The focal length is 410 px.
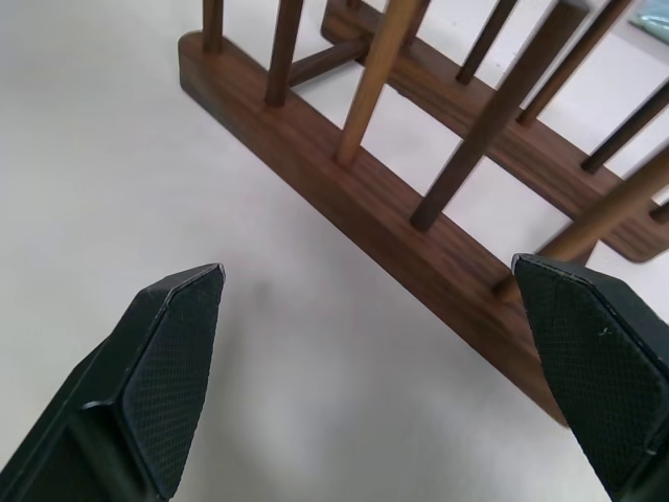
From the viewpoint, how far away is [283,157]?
160 mm

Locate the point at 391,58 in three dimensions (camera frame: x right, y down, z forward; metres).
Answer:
(0.020, -0.061, 0.130)

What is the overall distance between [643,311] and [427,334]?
7.6 centimetres

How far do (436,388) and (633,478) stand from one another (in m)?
0.068

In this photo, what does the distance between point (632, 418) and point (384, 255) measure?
3.66 inches

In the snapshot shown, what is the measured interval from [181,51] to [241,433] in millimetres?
150

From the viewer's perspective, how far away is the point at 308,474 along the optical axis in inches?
4.18

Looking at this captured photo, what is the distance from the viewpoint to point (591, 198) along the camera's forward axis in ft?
0.636

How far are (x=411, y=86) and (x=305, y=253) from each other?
0.123m

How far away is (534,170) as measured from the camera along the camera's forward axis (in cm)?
20.1

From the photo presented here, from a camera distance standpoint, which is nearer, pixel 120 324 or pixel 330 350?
pixel 120 324

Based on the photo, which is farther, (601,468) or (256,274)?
(256,274)

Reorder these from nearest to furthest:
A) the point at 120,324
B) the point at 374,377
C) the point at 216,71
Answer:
the point at 120,324 → the point at 374,377 → the point at 216,71

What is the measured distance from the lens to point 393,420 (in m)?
0.120

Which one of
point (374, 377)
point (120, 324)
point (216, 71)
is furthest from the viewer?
point (216, 71)

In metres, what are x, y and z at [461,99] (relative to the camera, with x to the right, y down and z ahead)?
(0.066, -0.075, 0.205)

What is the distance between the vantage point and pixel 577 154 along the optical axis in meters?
0.204

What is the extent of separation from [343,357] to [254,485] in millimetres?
43

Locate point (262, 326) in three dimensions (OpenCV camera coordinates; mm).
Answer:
(-20, 23, 126)

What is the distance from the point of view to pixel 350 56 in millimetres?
214

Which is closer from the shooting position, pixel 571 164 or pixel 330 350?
pixel 330 350

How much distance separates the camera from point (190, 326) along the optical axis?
0.080 meters

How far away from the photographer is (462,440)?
0.120 m
